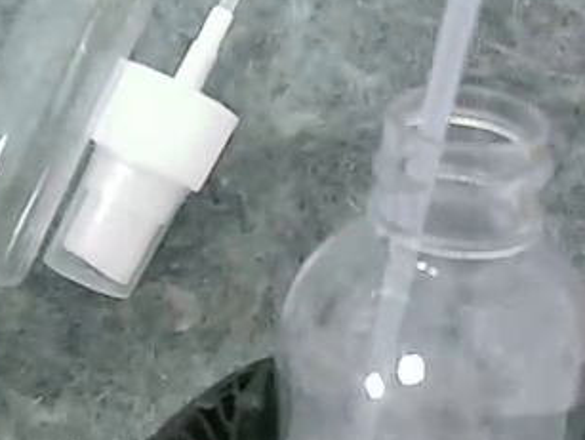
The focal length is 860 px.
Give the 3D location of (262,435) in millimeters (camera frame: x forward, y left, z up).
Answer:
(121, 4, -30)

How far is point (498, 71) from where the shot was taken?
0.599 feet

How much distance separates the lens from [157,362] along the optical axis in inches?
6.89

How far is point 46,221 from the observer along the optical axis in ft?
0.537

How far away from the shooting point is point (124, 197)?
162mm

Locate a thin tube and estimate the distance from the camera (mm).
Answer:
(460, 4), 183 mm

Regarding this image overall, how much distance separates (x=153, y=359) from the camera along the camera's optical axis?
0.575 feet

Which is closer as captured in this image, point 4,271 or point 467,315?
point 467,315

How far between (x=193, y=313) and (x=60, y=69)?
0.177 feet

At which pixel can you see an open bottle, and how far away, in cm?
(441, 290), 11.5 cm

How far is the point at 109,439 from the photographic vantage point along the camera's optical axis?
0.570ft

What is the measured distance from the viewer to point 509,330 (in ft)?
0.380

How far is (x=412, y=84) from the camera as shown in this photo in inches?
7.14

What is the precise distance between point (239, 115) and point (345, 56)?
0.025 m

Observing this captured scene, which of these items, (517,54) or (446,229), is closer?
(446,229)

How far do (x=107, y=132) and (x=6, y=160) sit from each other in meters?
0.024

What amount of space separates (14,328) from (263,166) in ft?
0.187

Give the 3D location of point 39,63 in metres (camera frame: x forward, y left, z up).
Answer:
(0.178, 0.048, 0.030)
